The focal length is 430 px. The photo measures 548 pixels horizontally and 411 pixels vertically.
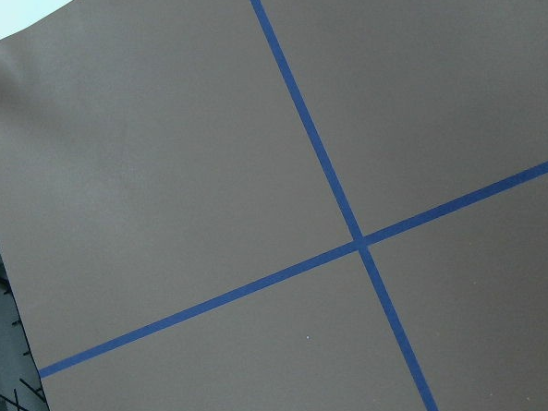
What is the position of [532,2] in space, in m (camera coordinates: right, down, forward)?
(0.249, -0.196, 0.408)

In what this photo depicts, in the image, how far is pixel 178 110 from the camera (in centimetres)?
47.8

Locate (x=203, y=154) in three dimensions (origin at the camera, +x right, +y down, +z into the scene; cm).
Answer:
(-7.7, -5.6, 46.9)

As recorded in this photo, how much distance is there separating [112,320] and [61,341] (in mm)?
69

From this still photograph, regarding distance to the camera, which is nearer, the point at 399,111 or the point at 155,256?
the point at 399,111

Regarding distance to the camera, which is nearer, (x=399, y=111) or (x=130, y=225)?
(x=399, y=111)

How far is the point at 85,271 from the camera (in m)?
0.491

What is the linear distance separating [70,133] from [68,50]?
3.97 inches

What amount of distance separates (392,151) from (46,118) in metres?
0.401

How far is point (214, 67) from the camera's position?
47.2 centimetres

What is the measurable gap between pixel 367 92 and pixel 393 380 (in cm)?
28.6

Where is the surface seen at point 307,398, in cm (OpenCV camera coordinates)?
(3.4, 19.5, 43.3)

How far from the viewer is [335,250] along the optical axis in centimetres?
43.4

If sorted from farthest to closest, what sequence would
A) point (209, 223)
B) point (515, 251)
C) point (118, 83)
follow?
point (118, 83), point (209, 223), point (515, 251)

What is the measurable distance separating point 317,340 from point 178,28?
1.220 feet

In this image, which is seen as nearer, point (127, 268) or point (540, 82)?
point (540, 82)

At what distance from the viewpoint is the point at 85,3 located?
510mm

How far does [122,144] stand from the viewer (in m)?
0.490

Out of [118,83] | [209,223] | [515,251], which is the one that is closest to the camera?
[515,251]

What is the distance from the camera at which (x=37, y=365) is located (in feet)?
1.628

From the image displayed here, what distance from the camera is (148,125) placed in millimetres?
484

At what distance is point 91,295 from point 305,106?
318 millimetres

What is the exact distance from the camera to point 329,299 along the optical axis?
1.421 feet
